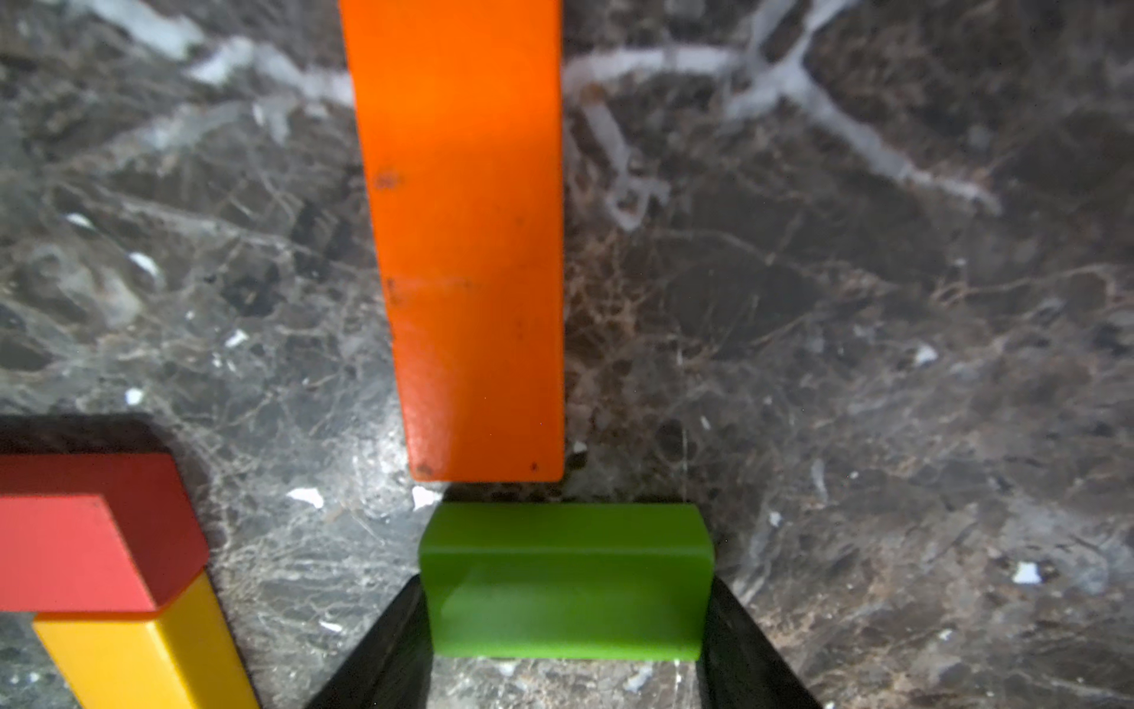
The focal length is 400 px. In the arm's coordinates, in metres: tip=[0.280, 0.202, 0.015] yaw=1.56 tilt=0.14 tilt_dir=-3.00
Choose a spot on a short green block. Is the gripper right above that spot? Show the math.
Short green block: pixel (564, 578)
Where the gripper would land: (564, 588)
Gap right in the image ≈ 0.000 m
Gap up in the image ≈ 0.012 m
Image right, in the arm's axes = (cos(yaw), sin(yaw)) = (cos(1.56), sin(1.56)) = (0.011, 1.000)
Image up, in the arm's axes = (-sin(yaw), cos(yaw)) = (-1.000, 0.011)
Move = gap right · image right + gap up · image up = 0.000 · (0.011, 1.000) + 0.012 · (-1.000, 0.011) = (-0.012, 0.000) m
New position = tip + move = (0.280, 0.202) + (-0.012, 0.000) = (0.268, 0.202) m
Distance to move = √((-0.012)² + 0.000²) = 0.012 m
Lined up (within 0.02 m)? 0.012 < 0.02, so yes
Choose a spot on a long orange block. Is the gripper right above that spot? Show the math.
Long orange block: pixel (467, 246)
Where the gripper would land: (564, 588)
Gap right in the image ≈ -0.015 m
Gap up in the image ≈ 0.074 m
Image right, in the arm's axes = (cos(yaw), sin(yaw)) = (cos(1.56), sin(1.56)) = (0.011, 1.000)
Image up, in the arm's axes = (-sin(yaw), cos(yaw)) = (-1.000, 0.011)
Move = gap right · image right + gap up · image up = -0.015 · (0.011, 1.000) + 0.074 · (-1.000, 0.011) = (-0.074, -0.014) m
New position = tip + move = (0.280, 0.202) + (-0.074, -0.014) = (0.206, 0.188) m
Distance to move = √((-0.074)² + (-0.014)²) = 0.075 m
Lined up (within 0.02 m)? 0.075 ≥ 0.02, so no
